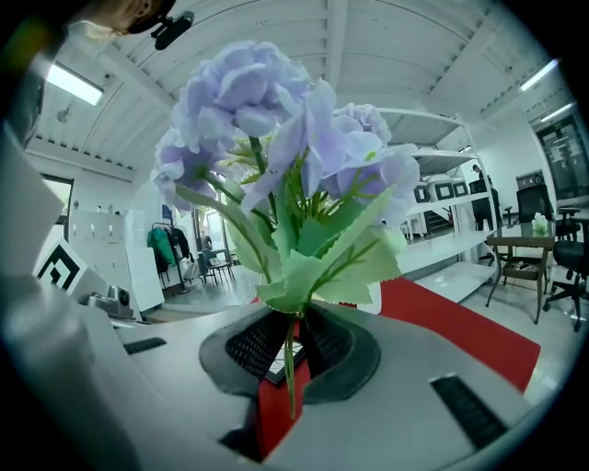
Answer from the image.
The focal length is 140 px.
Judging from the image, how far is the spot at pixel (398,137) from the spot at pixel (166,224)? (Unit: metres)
4.43 metres.
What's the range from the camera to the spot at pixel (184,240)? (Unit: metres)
2.74 metres.
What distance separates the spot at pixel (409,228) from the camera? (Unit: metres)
3.02 metres.
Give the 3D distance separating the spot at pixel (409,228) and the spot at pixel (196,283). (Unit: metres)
5.74 metres.
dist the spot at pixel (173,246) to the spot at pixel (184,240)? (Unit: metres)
0.34 metres.
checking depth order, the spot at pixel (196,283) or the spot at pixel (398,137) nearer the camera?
The spot at pixel (398,137).
